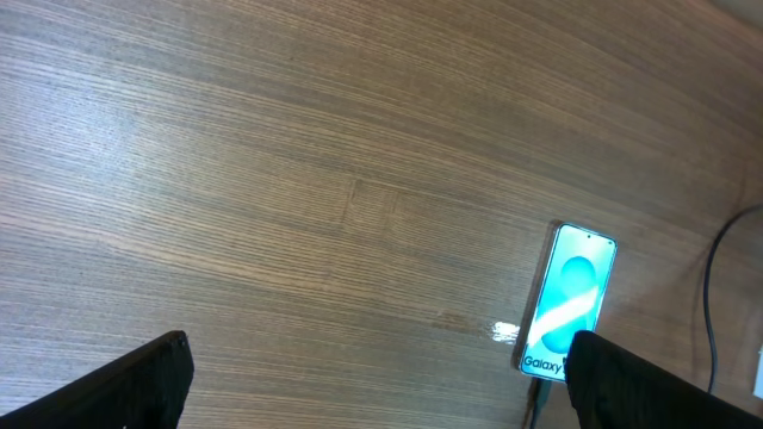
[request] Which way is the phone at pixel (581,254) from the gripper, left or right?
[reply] right
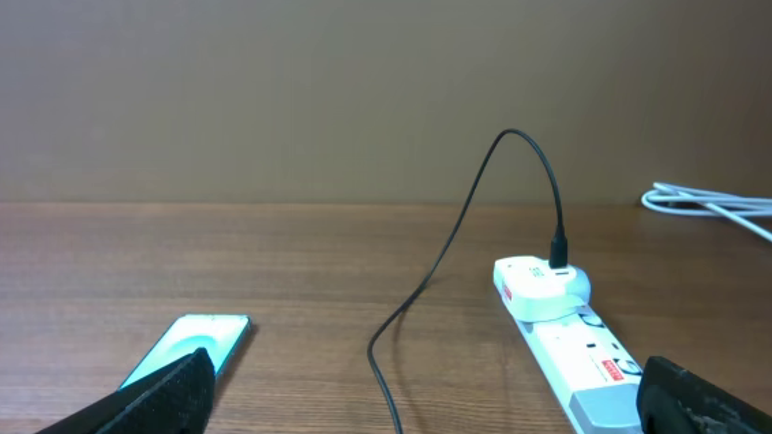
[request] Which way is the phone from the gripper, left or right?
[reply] left
